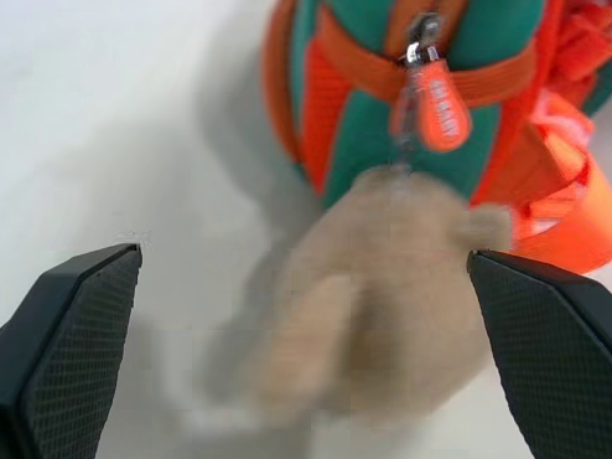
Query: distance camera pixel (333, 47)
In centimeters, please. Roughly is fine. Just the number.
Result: 13
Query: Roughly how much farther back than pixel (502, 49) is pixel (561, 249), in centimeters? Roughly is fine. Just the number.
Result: 5
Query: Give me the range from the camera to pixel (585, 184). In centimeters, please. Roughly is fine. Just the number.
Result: 17
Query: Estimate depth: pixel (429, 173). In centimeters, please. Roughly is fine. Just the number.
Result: 13
